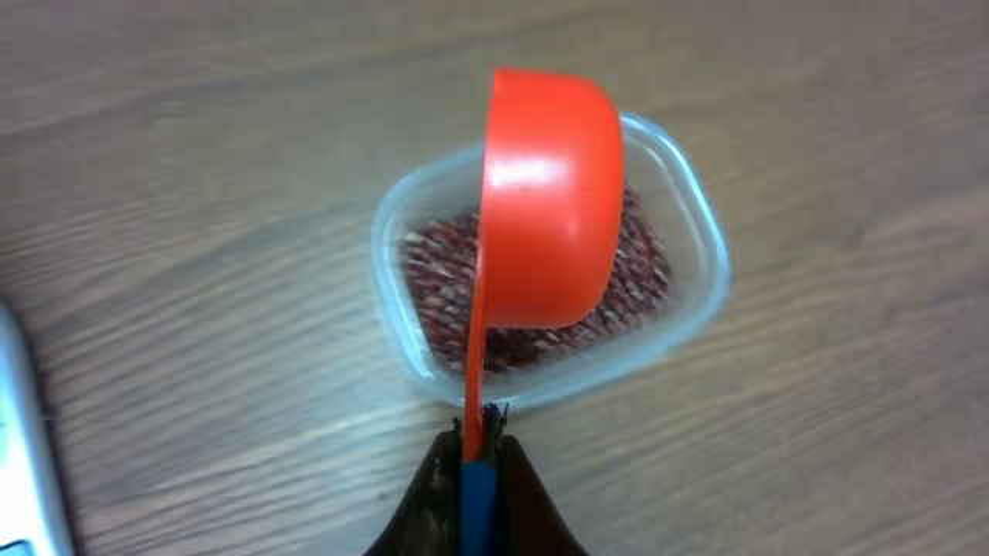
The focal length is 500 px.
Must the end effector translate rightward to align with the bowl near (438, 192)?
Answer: No
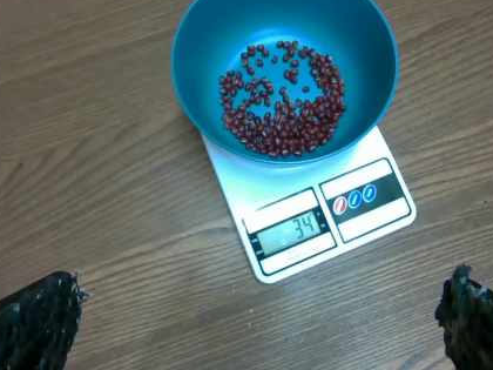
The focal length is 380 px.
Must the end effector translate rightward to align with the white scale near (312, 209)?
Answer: Yes
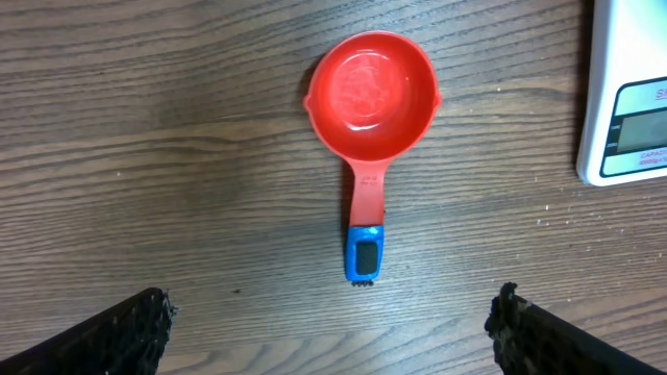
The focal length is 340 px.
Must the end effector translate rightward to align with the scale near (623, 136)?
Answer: Yes
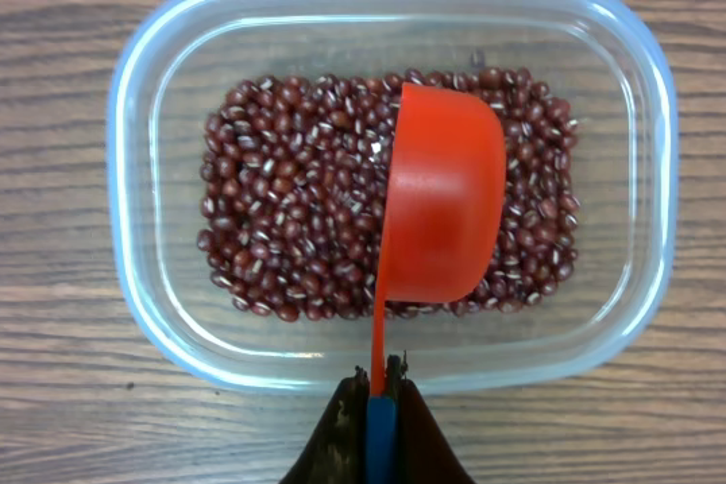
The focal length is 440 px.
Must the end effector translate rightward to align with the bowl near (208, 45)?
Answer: No
